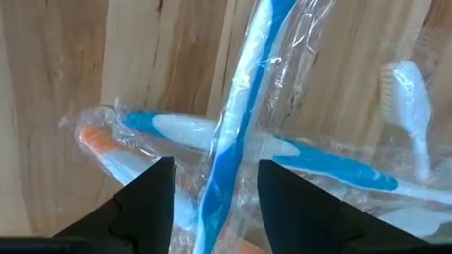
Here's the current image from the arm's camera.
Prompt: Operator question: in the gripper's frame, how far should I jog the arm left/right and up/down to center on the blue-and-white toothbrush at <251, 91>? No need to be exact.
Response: 1cm right; 3cm up

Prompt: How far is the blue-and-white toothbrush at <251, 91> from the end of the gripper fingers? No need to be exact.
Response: approx. 3cm

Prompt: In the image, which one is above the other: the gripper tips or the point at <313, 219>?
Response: the gripper tips

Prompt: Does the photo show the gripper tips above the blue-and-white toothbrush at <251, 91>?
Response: no

